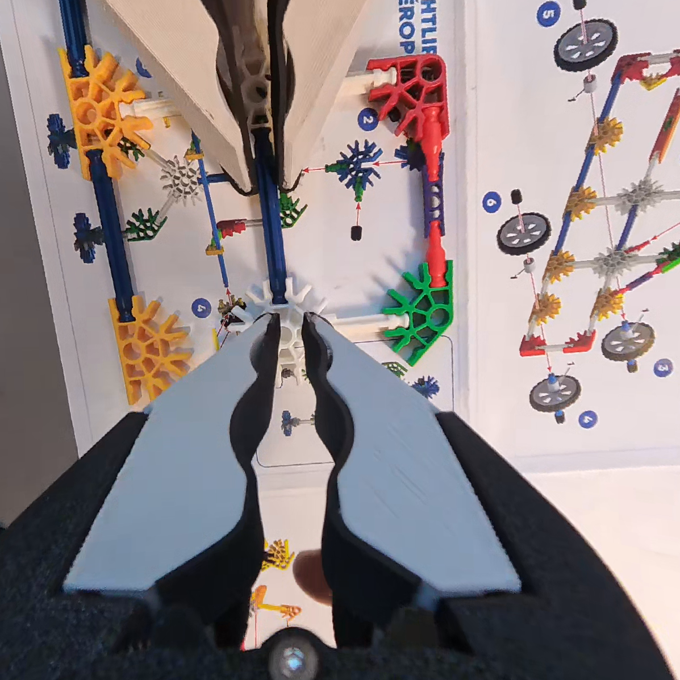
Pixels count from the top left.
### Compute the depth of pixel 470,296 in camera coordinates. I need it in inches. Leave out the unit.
6.6

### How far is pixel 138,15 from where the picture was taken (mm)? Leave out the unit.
99

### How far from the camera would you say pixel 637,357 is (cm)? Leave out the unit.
17.5

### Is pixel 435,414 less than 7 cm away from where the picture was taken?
Nope

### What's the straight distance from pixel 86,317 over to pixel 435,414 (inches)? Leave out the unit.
5.0

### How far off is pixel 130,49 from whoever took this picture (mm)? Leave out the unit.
145

